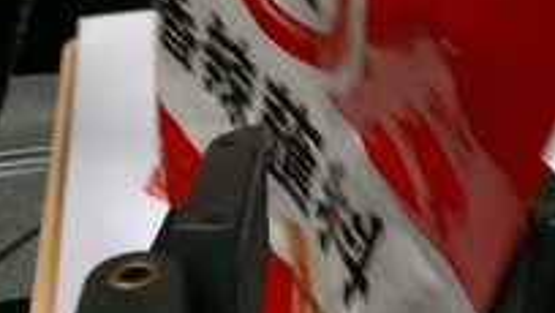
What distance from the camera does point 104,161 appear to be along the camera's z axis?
0.350m

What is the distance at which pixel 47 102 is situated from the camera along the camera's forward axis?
4.995 feet

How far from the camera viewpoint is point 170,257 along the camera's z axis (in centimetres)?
7.3

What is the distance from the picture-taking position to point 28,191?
4.229ft

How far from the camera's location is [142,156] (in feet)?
1.158

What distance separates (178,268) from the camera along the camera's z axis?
0.234 feet

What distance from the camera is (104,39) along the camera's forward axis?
1.493 ft

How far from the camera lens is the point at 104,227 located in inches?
12.31

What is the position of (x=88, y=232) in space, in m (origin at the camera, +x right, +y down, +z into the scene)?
(-0.096, 0.039, 0.310)

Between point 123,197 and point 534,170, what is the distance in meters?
0.284

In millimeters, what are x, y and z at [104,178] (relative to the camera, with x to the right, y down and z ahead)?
(-97, 12, 340)

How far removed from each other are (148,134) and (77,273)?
10.4 centimetres

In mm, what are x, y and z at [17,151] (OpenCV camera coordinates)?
(-595, -14, 1390)

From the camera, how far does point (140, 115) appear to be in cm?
38.3
